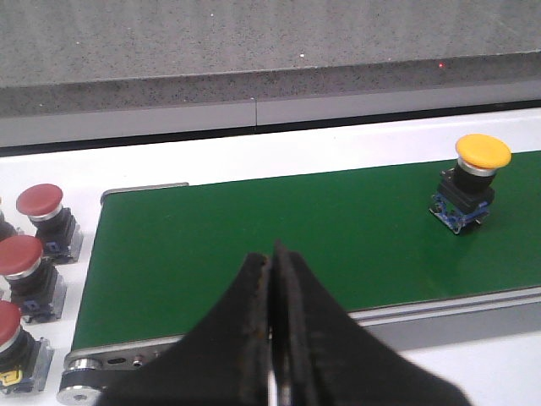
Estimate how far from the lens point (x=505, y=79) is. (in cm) Around 56.5 centimeters.
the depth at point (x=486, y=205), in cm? Its depth is about 33.8 centimeters.
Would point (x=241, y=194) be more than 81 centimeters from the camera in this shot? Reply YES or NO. NO
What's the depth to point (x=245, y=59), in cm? It's roughly 52.5 centimeters from the lens.
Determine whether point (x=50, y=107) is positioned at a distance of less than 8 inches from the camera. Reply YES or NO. NO
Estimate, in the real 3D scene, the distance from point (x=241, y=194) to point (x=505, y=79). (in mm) Best guess: 415 millimeters.
